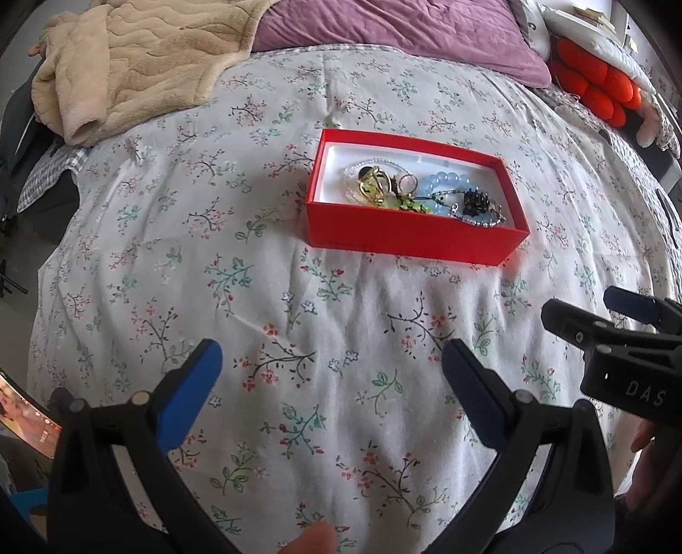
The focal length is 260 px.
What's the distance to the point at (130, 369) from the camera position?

It's roughly 167 mm from the lens.

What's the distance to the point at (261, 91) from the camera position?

It's roughly 311 mm from the lens.

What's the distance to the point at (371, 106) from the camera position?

It's roughly 305 mm from the lens.

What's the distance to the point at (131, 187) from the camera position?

It's roughly 298 mm from the lens.

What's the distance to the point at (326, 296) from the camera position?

It's roughly 200 mm from the lens.

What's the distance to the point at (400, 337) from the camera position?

It's roughly 184 mm from the lens.

